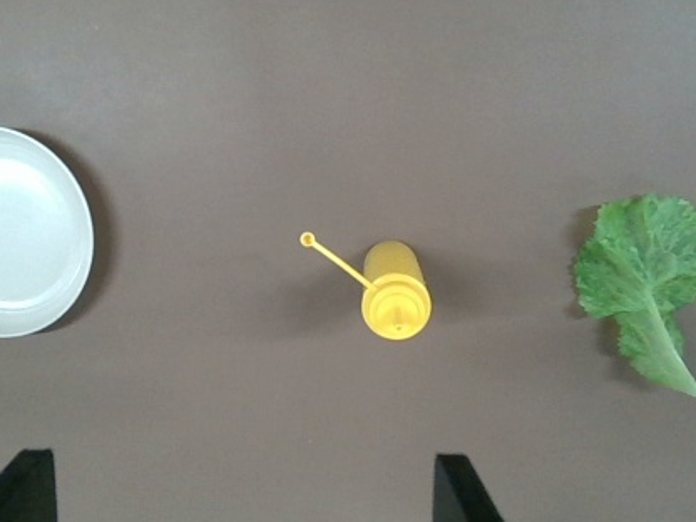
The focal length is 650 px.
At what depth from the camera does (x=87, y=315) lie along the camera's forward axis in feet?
1.99

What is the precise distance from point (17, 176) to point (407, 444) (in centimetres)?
44.3

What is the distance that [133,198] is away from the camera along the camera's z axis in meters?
0.58

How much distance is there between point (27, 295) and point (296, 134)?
30.1 cm

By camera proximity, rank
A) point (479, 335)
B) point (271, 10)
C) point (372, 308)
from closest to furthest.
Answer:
1. point (372, 308)
2. point (271, 10)
3. point (479, 335)

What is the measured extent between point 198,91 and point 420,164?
8.17 inches

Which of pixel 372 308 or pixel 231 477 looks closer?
pixel 372 308

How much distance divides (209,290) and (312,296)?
96 mm

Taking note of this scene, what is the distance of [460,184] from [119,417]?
39.5 centimetres

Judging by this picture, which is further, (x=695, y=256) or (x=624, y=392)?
(x=624, y=392)

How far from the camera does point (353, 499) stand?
0.64 m

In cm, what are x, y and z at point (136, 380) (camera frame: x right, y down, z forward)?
(-20.6, 11.6, 61.9)

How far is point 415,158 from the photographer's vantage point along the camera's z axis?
0.57 m

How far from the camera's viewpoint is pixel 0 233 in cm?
58.7

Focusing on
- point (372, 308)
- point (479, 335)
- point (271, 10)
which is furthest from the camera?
point (479, 335)

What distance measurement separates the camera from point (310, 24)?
54.9 centimetres

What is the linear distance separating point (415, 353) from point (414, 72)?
251 millimetres

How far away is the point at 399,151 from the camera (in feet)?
1.86

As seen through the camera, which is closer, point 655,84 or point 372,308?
point 372,308

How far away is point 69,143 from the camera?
575 millimetres

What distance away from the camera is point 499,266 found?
1.924 ft

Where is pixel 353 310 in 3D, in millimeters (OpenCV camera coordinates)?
(4, 45, 598)

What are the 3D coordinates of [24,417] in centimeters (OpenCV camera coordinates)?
(-32.6, 15.8, 63.0)
